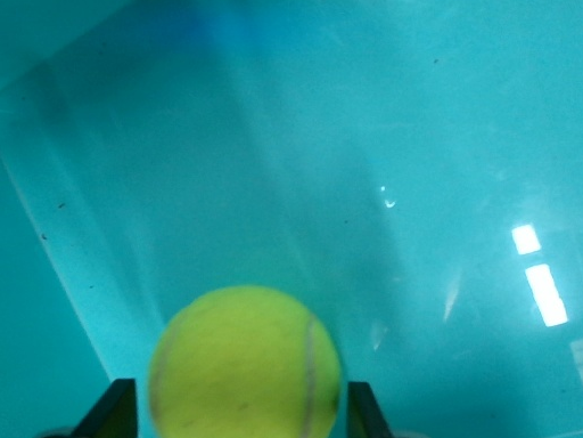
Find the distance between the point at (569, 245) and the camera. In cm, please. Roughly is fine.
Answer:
15cm.
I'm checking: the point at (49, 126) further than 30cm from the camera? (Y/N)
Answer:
N.
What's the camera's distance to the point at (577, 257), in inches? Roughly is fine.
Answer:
6in.
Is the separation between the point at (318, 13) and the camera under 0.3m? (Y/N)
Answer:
Y.
